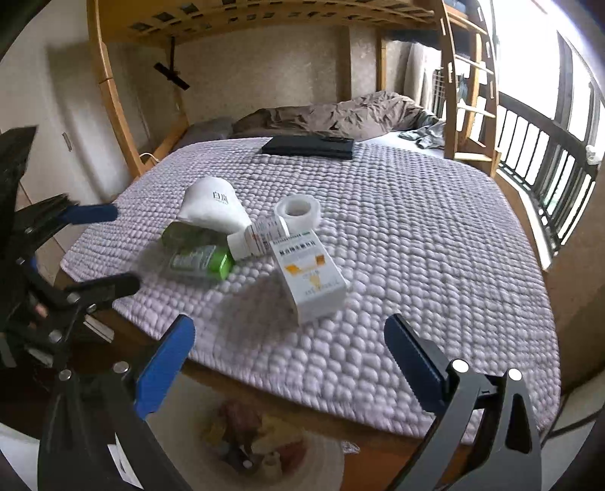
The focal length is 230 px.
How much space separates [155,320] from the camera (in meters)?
0.182

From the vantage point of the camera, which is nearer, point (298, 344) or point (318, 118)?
point (298, 344)

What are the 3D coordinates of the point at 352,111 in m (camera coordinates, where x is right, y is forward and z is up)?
(0.495, 1.552, 1.143)

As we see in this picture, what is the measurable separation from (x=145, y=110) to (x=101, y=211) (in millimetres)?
2345

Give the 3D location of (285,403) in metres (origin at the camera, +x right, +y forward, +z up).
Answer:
(-0.003, 0.136, -0.100)

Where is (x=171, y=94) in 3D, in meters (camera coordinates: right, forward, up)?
(-1.088, 1.568, 1.486)

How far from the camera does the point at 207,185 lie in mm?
222

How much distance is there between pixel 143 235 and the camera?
267 millimetres

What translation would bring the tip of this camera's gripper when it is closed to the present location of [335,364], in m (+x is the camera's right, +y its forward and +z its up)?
(0.030, 0.017, -0.038)

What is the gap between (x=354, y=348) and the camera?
0.153 m

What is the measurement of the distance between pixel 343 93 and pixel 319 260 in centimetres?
244.1

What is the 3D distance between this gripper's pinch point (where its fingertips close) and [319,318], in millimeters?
49

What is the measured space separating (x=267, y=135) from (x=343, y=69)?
130.0cm

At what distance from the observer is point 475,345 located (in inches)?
5.22

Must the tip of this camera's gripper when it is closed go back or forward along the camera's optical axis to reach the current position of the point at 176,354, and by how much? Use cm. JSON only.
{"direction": "back", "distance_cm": 4.5}

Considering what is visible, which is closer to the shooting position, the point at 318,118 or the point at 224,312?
the point at 224,312

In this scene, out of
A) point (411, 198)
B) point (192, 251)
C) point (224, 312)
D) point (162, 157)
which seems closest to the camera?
point (224, 312)

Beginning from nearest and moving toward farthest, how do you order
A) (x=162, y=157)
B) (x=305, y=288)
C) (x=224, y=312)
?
(x=305, y=288) → (x=224, y=312) → (x=162, y=157)

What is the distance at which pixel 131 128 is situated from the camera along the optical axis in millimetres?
1559

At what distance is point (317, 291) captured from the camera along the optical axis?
147 millimetres

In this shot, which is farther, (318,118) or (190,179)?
(318,118)

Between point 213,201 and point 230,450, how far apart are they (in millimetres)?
403

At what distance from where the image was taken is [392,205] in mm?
255

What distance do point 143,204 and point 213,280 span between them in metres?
0.230

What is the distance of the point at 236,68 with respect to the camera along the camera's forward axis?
158.2 cm

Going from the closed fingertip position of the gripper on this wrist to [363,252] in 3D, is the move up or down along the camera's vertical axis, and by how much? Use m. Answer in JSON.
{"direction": "up", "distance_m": 0.040}

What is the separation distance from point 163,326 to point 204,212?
0.109 meters
